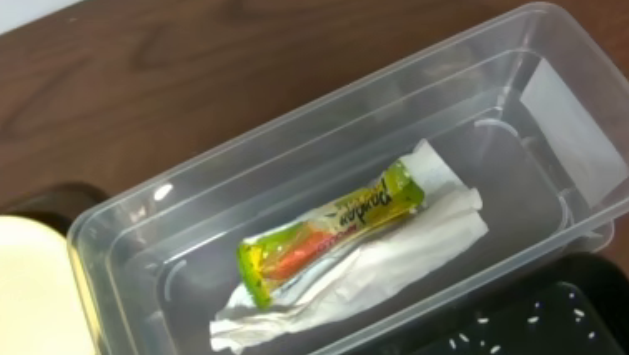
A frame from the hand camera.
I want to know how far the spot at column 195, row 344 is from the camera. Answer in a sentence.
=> Looking through the camera, the spot at column 195, row 344 is about 36.2 centimeters away.
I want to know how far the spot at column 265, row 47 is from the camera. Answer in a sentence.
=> Looking through the camera, the spot at column 265, row 47 is about 46.8 centimeters away.
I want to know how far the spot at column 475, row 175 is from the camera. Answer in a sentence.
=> Looking through the camera, the spot at column 475, row 175 is about 39.8 centimeters away.
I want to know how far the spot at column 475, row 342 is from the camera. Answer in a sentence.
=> Looking through the camera, the spot at column 475, row 342 is about 35.0 centimeters away.
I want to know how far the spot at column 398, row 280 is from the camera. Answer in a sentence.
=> Looking through the camera, the spot at column 398, row 280 is about 35.8 centimeters away.
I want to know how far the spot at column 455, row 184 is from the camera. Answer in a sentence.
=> Looking through the camera, the spot at column 455, row 184 is about 37.2 centimeters away.
